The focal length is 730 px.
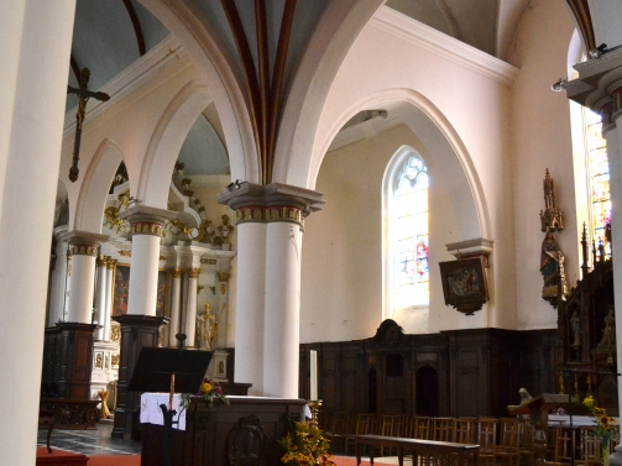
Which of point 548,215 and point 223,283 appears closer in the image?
point 548,215

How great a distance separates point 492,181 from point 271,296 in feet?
20.2

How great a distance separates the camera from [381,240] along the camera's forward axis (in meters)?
16.9

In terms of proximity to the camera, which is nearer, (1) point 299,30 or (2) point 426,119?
(1) point 299,30

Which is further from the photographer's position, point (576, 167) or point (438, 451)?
point (576, 167)

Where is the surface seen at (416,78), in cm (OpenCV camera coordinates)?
(185, -273, 1314)

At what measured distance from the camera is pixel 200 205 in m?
20.3

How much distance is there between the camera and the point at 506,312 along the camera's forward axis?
46.0 ft

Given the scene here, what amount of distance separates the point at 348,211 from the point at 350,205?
0.16 metres

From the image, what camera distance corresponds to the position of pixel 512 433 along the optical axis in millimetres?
10438

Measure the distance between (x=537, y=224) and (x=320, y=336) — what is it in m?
6.11

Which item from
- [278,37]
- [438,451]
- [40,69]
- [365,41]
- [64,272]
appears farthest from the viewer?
[64,272]

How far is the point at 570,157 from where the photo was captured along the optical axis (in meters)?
13.7

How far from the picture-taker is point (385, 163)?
1707cm

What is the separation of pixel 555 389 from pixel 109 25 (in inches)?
442

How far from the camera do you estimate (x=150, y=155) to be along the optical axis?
13527 mm

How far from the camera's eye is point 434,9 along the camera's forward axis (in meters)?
14.9

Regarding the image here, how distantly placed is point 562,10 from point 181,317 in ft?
38.3

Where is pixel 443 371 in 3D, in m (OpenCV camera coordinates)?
(2.56, 2.70, 14.25)

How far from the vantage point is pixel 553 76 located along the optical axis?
47.0 feet

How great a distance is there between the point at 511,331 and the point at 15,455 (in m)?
12.1

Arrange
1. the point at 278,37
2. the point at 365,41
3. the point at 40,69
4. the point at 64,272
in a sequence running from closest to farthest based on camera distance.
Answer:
the point at 40,69
the point at 278,37
the point at 365,41
the point at 64,272

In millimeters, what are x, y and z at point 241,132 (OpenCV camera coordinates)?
(-995, -1432, 10414)
